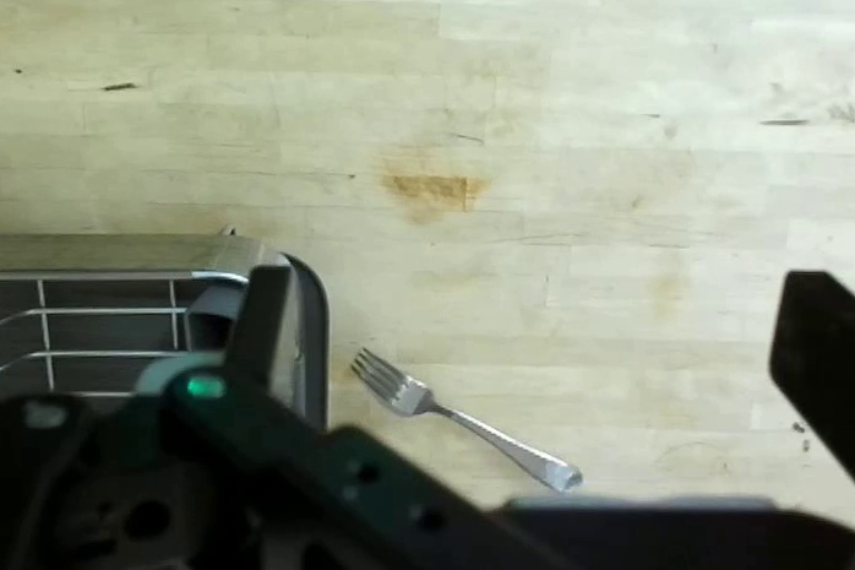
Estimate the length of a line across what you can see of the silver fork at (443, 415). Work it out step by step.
Physical span ~ 19.1 cm
Endpoints: (353, 364), (571, 488)
Apparent span = sqrt((571 - 353)**2 + (488 - 364)**2) = 251 px
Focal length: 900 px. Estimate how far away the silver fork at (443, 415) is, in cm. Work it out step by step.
Distance = focal length * physical span / apparent span = 900 * 19.1 / 251 = 68.5 cm
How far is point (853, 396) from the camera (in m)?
0.135
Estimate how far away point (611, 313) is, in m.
0.638
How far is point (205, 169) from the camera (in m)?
0.614
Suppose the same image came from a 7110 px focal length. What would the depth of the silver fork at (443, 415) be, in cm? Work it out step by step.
Distance = focal length * physical span / apparent span = 7110 * 19.1 / 251 = 541.0 cm
